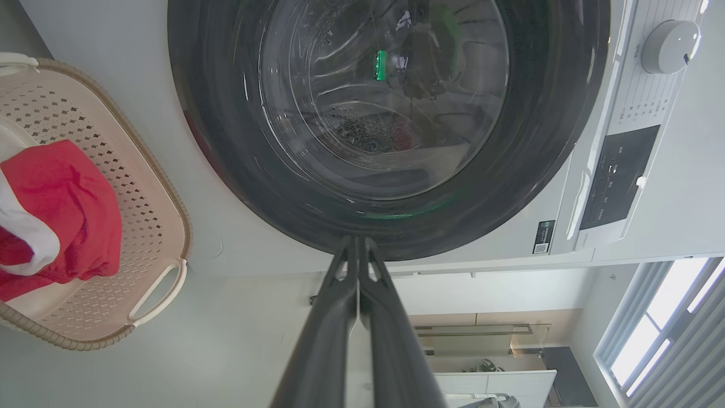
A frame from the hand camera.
> Estimate how far from the lens the point at (298, 205) is. Use inches. Number only.
15.3
> Please determine how far apart the point at (633, 86) and the point at (562, 31) are. Use inches. Number only.
4.6
> Along the viewing direction, how far away is the point at (648, 97)? Use inches. Number only.
11.7
> Tell me the distance from the camera to the point at (633, 86). Use inches. Number only.
11.6
> How far does the point at (474, 221) lie from the point of view of this shot? Use inches. Number only.
14.8
> What's the depth to the point at (562, 31)? Use inches. Number only.
10.3
> In this picture, how far from the camera is the point at (170, 26)? Use inches. Number only.
10.9
> Estimate the distance between the camera and the point at (273, 172). Use inches. Number only.
14.5
